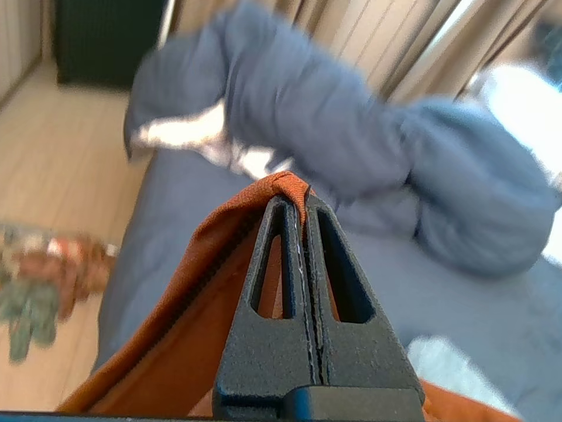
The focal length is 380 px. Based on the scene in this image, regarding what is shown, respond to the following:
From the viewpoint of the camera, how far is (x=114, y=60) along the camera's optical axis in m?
1.988

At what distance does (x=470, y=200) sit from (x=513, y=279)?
0.331 m

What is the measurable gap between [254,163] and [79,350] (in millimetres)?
804

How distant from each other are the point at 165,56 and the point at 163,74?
4.8 cm

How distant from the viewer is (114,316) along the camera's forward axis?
2.148 feet

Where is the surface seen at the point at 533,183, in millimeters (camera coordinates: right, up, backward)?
(686, 74, -1062)

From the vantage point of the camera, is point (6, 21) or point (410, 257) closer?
point (410, 257)

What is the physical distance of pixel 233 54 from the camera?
3.260ft

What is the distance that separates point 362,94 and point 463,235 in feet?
1.525

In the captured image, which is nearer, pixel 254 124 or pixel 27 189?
pixel 254 124

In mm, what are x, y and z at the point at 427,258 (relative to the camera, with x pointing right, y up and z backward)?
(402, -132, -1067)

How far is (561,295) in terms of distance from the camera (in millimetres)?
1178

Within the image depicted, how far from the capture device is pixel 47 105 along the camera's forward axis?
1851mm

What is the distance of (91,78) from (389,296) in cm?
191.7

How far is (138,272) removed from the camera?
71.1 centimetres

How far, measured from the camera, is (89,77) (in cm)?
199.9

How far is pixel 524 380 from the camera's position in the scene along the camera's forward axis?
86.8cm

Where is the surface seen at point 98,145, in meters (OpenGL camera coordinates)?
(-0.883, 0.316, -1.804)

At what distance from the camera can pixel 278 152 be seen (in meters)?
1.034

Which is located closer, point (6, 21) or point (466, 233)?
point (466, 233)

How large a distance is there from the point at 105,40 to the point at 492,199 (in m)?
1.888
